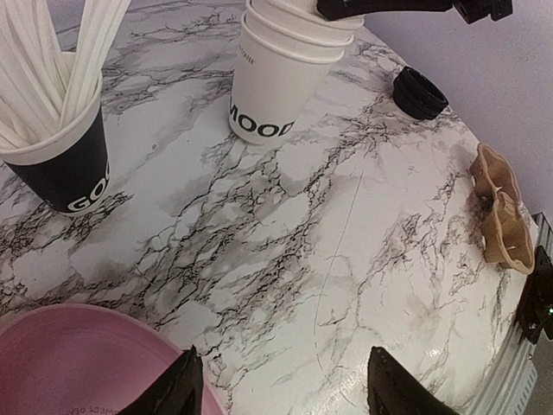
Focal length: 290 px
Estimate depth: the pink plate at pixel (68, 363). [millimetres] around 151 mm
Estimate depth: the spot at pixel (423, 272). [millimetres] around 285 mm
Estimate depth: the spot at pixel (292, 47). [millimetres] around 178 mm
